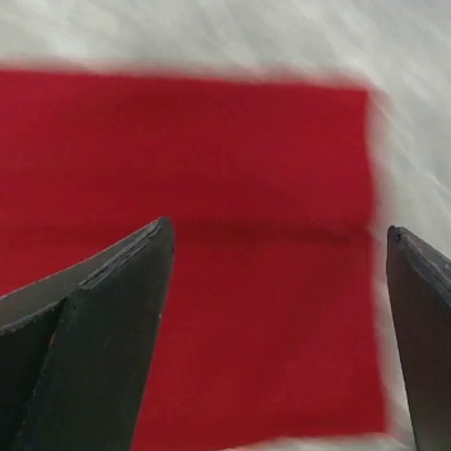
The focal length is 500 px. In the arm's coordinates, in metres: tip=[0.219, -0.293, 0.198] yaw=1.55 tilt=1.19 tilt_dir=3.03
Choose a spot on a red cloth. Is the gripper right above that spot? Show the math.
Red cloth: pixel (23, 171)
Spot straight below the gripper: (223, 283)
Offset right in the picture ≈ -0.124 m
Offset up in the picture ≈ 0.060 m
Picture right, in the arm's axes = (cos(yaw), sin(yaw)) = (cos(1.55), sin(1.55)) = (0.021, 1.000)
Picture up, in the arm's axes = (-sin(yaw), cos(yaw)) = (-1.000, 0.021)
Move = offset right × picture right + offset up × picture up = -0.124 × (0.021, 1.000) + 0.060 × (-1.000, 0.021) = (-0.063, -0.123) m
Goal = tip + move = (0.219, -0.293) + (-0.063, -0.123) = (0.156, -0.416) m
Distance to move = √((-0.063)² + (-0.123)²) = 0.138 m
Lined up (within 0.02 m)? 0.138 ≥ 0.02, so no
